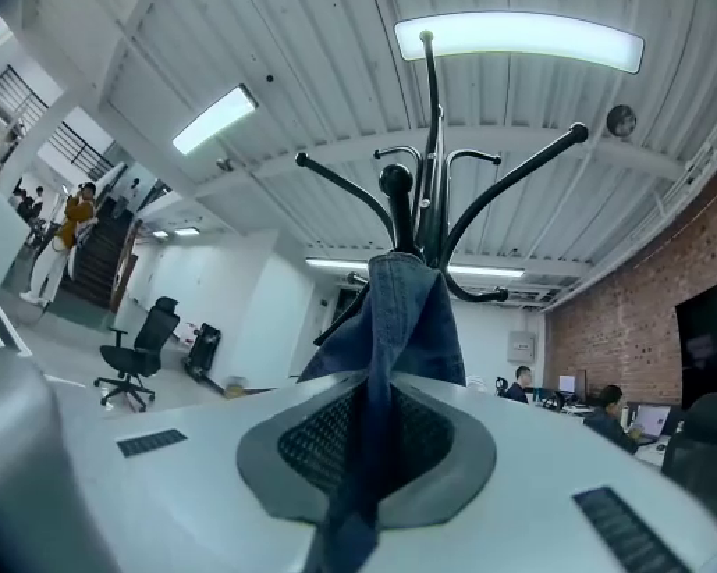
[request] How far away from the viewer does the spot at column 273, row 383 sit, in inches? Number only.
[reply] 146.5
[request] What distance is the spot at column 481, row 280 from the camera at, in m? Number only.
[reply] 3.405
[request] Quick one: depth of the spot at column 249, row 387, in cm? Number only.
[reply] 321.4
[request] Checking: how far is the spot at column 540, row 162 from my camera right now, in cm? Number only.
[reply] 15.4
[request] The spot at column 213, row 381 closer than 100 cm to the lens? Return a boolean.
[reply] False
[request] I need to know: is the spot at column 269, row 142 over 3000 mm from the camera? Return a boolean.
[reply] False
